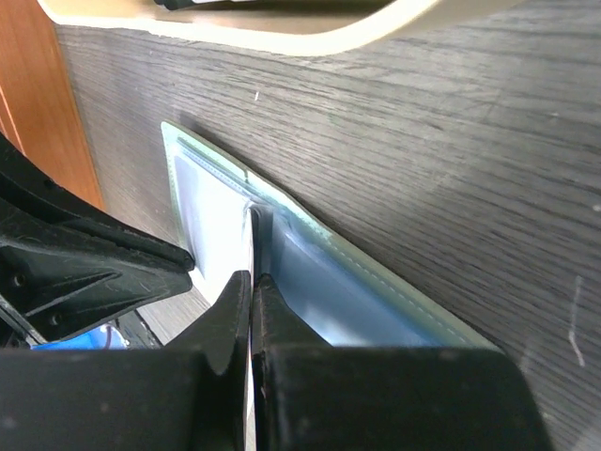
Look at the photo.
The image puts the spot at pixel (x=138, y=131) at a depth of 229 millimeters.
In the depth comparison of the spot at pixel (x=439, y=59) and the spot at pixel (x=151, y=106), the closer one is the spot at pixel (x=439, y=59).
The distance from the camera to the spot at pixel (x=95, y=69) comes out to 247 millimeters.
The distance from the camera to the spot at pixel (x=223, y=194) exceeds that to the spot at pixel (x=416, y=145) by 66 millimeters.
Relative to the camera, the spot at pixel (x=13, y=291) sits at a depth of 173 millimeters.
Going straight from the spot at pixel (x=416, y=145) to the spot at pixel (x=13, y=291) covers 183 millimeters.
